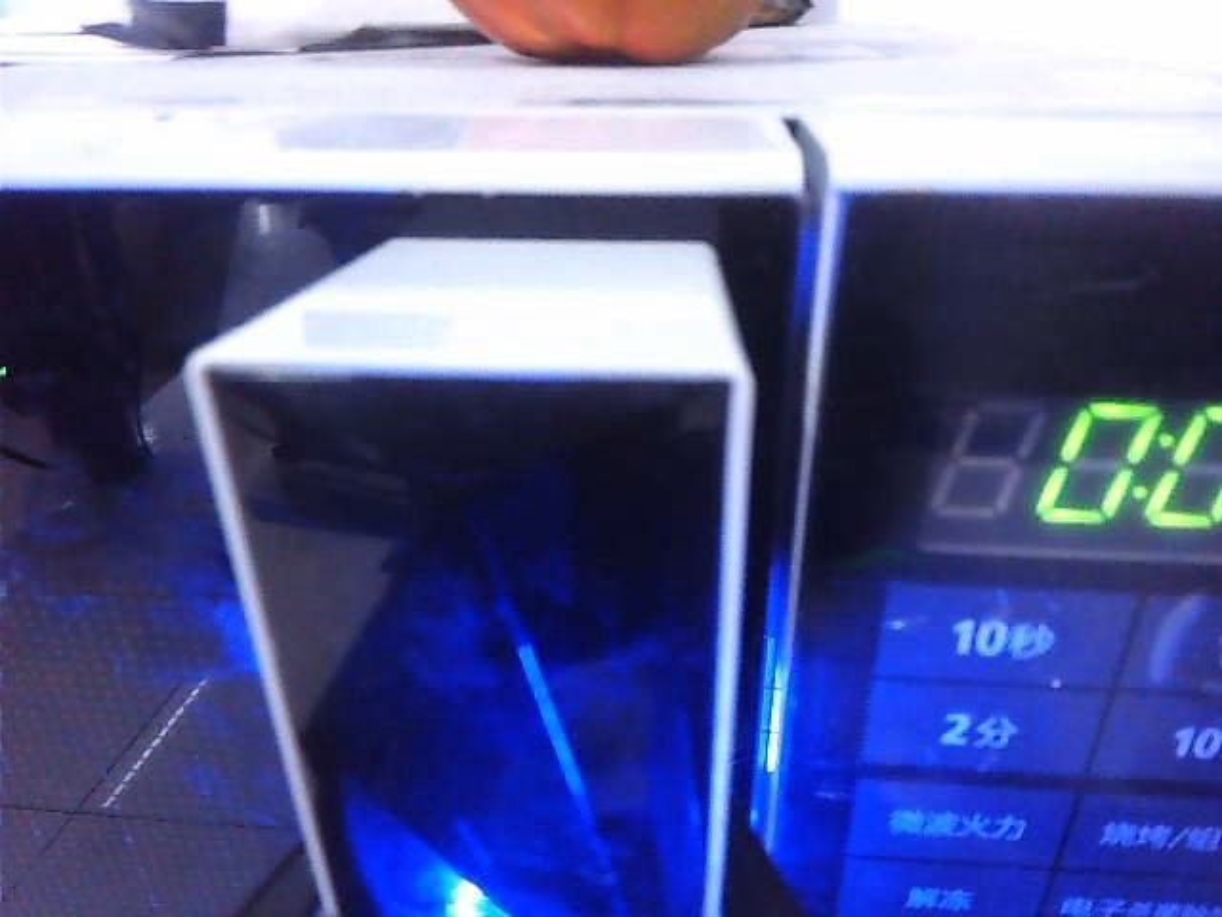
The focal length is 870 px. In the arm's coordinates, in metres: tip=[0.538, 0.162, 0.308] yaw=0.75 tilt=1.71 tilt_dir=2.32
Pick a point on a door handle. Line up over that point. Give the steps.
Door handle: at (487, 575)
Where the gripper would land: (540, 793)
Error right in the picture ≈ 0.003 m
Error up in the picture ≈ -0.025 m, ignoring height (the point only appears above the landing spot because of the viewpoint)
Picture right, in the arm's axes = (cos(yaw), sin(yaw)) = (cos(0.75), sin(0.75)) = (0.732, 0.682)
Picture up, in the arm's axes = (-sin(yaw), cos(yaw)) = (-0.682, 0.732)
Move = error right × picture right + error up × picture up = 0.003 × (0.732, 0.682) + (-0.025) × (-0.682, 0.732) = (0.019, -0.016) m
New position = tip + move = (0.538, 0.162) + (0.019, -0.016) = (0.557, 0.146) m
Length of the move = √(0.019² + (-0.016)²) = 0.025 m
Lined up to begin with (within 0.02 m)? 0.025 ≥ 0.02, so no
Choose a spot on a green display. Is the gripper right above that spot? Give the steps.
Green display: at (1127, 469)
Where the gripper would land: (540, 793)
Error right in the picture ≈ 0.063 m
Error up in the picture ≈ 0.011 m
Picture right, in the arm's axes = (cos(yaw), sin(yaw)) = (cos(0.75), sin(0.75)) = (0.732, 0.682)
Picture up, in the arm's axes = (-sin(yaw), cos(yaw)) = (-0.682, 0.732)
Move = error right × picture right + error up × picture up = 0.063 × (0.732, 0.682) + 0.011 × (-0.682, 0.732) = (0.039, 0.051) m
New position = tip + move = (0.538, 0.162) + (0.039, 0.051) = (0.577, 0.213) m
Length of the move = √(0.039² + 0.051²) = 0.064 m
Lined up (within 0.02 m)? 0.064 ≥ 0.02, so no
